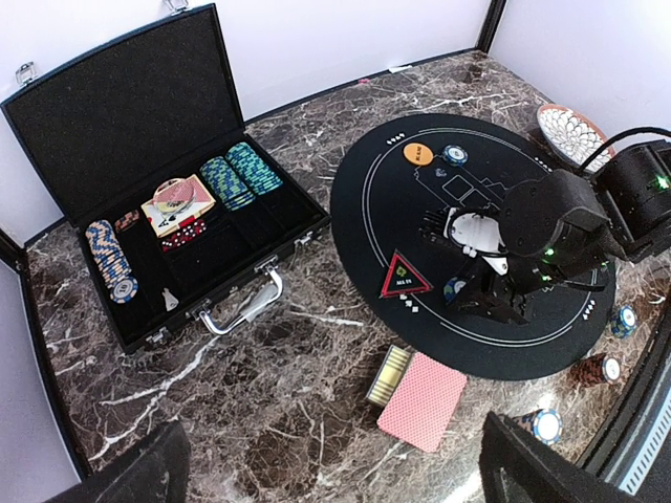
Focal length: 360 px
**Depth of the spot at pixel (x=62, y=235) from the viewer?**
17.7 inches

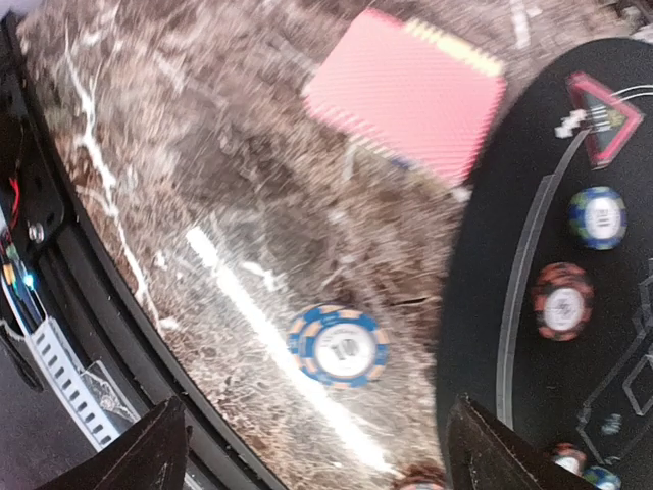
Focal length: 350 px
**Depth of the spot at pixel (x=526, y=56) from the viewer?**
7.4 inches

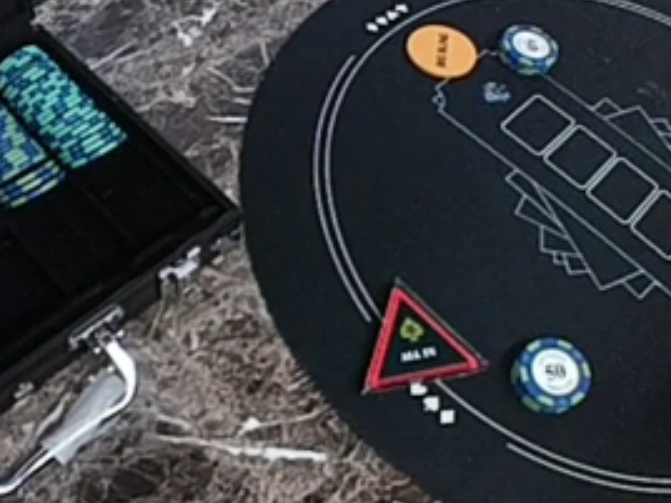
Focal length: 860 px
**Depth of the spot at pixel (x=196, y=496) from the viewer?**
15.8 inches

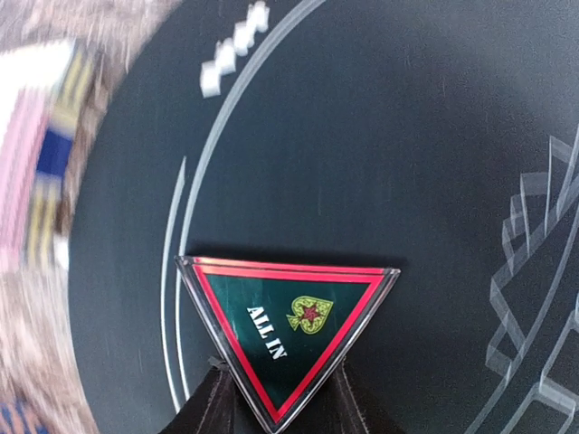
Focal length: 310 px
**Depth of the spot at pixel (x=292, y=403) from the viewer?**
3.4 inches

